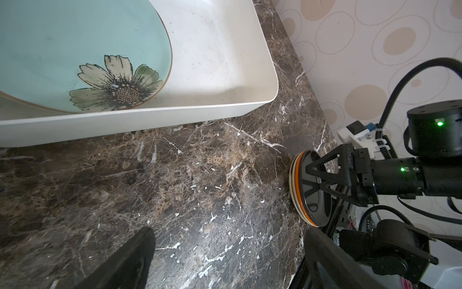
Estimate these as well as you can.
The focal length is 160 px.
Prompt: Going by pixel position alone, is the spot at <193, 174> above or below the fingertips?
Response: above

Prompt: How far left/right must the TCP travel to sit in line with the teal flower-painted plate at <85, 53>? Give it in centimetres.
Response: 16.2 centimetres left

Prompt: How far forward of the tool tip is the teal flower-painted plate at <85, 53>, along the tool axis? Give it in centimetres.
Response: 15.0 centimetres

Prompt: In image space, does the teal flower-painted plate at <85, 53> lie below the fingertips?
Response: no

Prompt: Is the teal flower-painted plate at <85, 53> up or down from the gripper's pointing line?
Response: up

